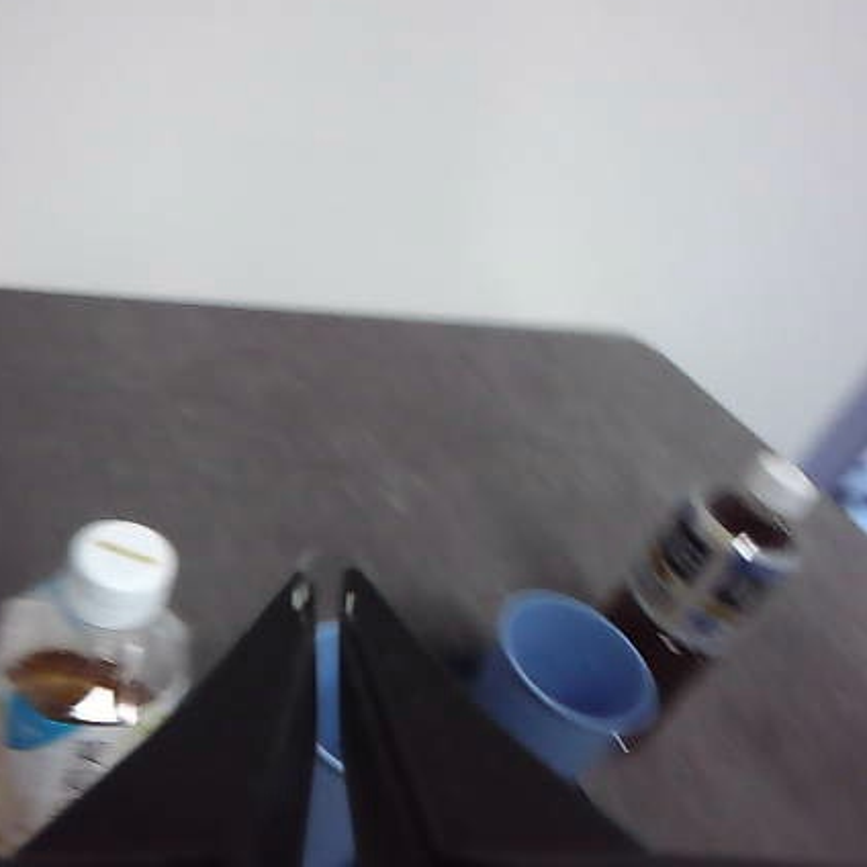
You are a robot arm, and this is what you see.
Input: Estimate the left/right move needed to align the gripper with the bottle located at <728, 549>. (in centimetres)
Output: 21.8 cm right
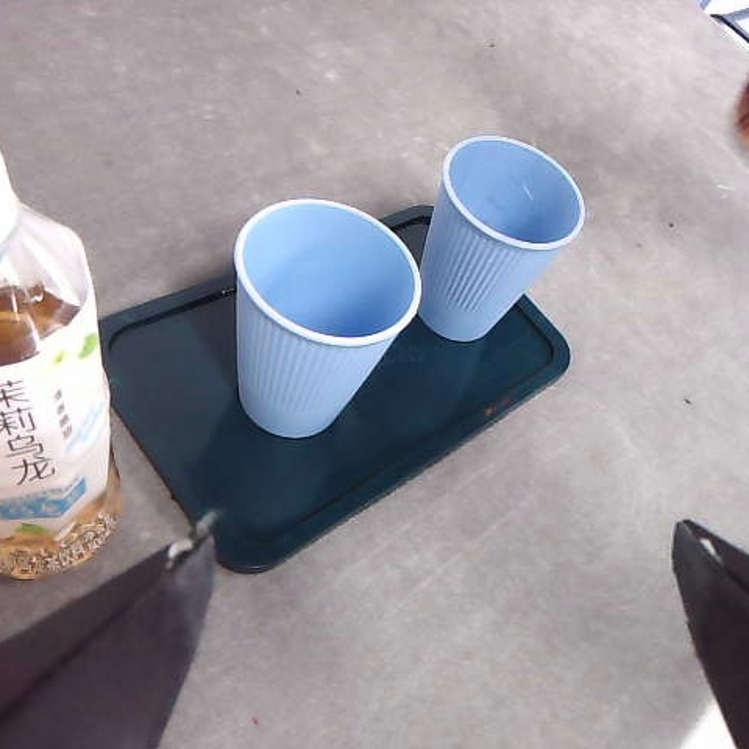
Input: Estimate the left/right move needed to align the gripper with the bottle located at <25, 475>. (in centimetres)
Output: 14.0 cm left
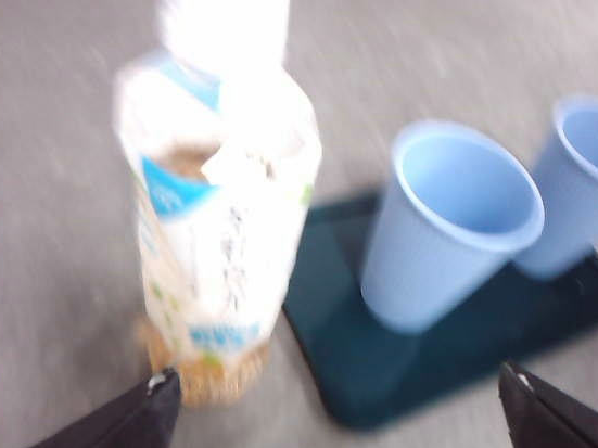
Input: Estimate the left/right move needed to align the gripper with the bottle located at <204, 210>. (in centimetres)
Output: 4.3 cm left
